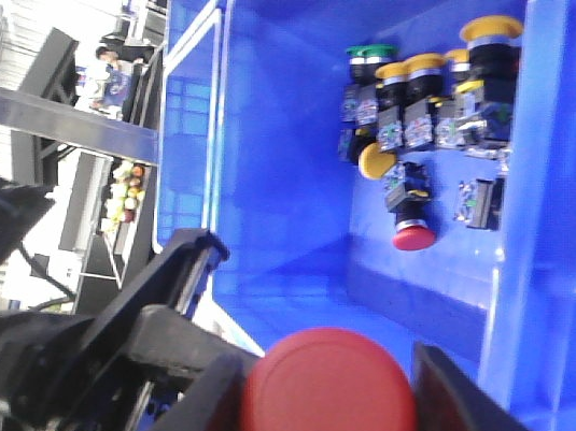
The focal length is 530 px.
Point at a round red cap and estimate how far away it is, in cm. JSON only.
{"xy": [329, 418], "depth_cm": 9.9}
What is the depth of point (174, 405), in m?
0.093
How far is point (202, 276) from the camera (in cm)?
22.0
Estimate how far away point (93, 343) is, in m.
0.178
